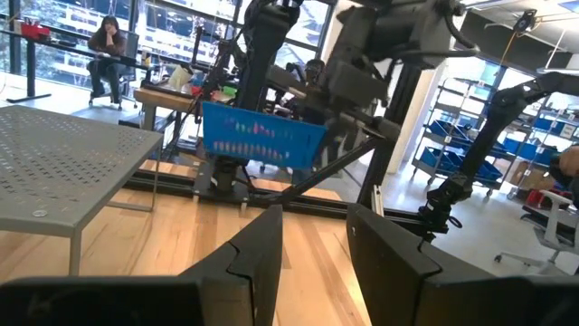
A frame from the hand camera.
Input: Depth reading at the surface at (118, 98)?
Output: 3.49 m
Input: Depth reading at the surface at (426, 152)?
Output: 4.49 m
Input: Depth reading at the surface at (310, 139)?
Output: 0.36 m
Input: Depth reading at the surface at (155, 87)?
Output: 1.86 m
Input: Depth reading at the surface at (179, 46)?
Output: 3.57 m
Input: Depth reading at the surface at (527, 27)?
Output: 4.21 m
